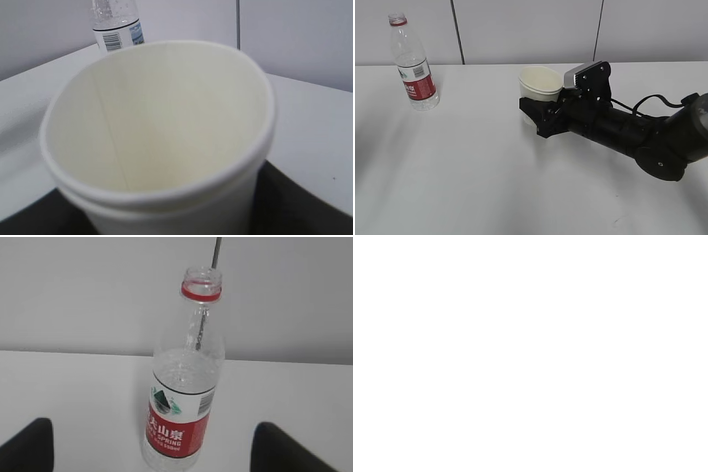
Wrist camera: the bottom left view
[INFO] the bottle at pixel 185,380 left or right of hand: Right
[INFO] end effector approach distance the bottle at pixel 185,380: 15.5 cm
